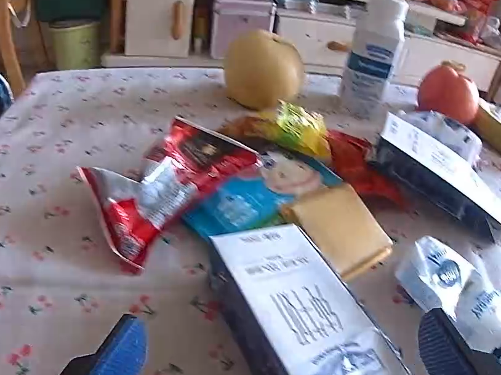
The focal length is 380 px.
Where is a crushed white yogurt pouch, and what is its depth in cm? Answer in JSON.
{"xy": [463, 290], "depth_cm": 21.8}
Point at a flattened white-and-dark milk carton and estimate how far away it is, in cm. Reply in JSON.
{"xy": [316, 342], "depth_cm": 15.7}
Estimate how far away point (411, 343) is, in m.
0.201
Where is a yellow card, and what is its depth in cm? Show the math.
Location: (338, 222)
Opposite edges: (311, 192), (368, 270)
Size in pixels = √((368 - 311)² + (270 - 192)²) = 97 px
Real size ≈ 6.3 cm
Depth = focal length × real size / size in pixels = 380 × 6.3 / 97 = 24.7 cm
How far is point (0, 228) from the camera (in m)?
0.208
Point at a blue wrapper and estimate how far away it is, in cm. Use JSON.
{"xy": [250, 194], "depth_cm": 24.7}
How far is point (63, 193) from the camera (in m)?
0.243
